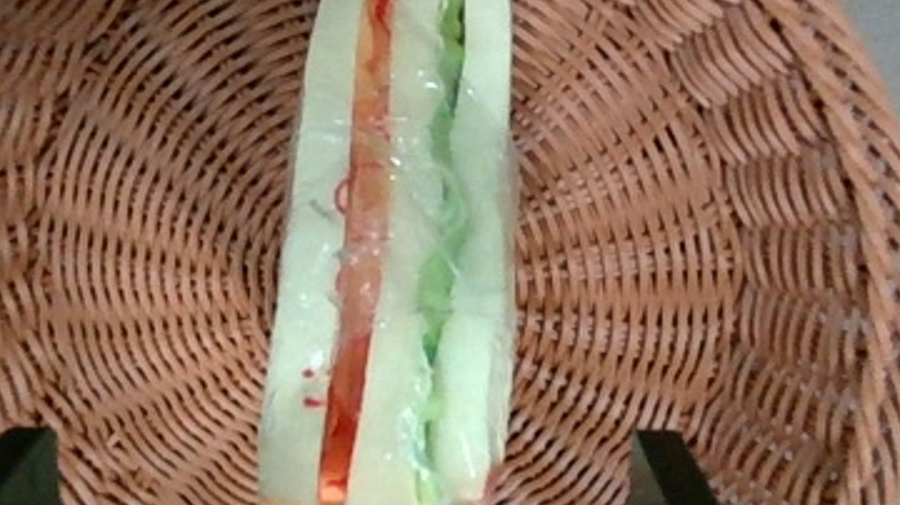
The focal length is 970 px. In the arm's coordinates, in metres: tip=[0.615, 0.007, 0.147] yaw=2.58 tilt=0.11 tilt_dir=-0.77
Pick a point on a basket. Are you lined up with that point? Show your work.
Basket: pixel (743, 246)
Where the gripper would land: (374, 385)
Offset right in the image ≈ 0.091 m
Offset up in the image ≈ 0.002 m
Image right, in the arm's axes = (cos(yaw), sin(yaw)) = (cos(2.58), sin(2.58)) = (-0.846, 0.533)
Image up, in the arm's axes = (-sin(yaw), cos(yaw)) = (-0.533, -0.846)
Move = offset right · image right + offset up · image up = 0.091 · (-0.846, 0.533) + 0.002 · (-0.533, -0.846) = (-0.078, 0.047) m
New position = tip + move = (0.615, 0.007) + (-0.078, 0.047) = (0.537, 0.054) m
Distance to move = √((-0.078)² + 0.047²) = 0.091 m
Lined up (within 0.02 m)? 0.091 ≥ 0.02, so no
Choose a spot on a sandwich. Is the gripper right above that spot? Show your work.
Sandwich: pixel (398, 246)
Where the gripper would land: (374, 385)
Offset right in the image ≈ 0.001 m
Offset up in the image ≈ 0.022 m
Image right, in the arm's axes = (cos(yaw), sin(yaw)) = (cos(2.58), sin(2.58)) = (-0.846, 0.533)
Image up, in the arm's axes = (-sin(yaw), cos(yaw)) = (-0.533, -0.846)
Move = offset right · image right + offset up · image up = 0.001 · (-0.846, 0.533) + 0.022 · (-0.533, -0.846) = (-0.013, -0.018) m
New position = tip + move = (0.615, 0.007) + (-0.013, -0.018) = (0.602, -0.011) m
Distance to move = √((-0.013)² + (-0.018)²) = 0.022 m
Lined up (within 0.02 m)? 0.022 ≥ 0.02, so no
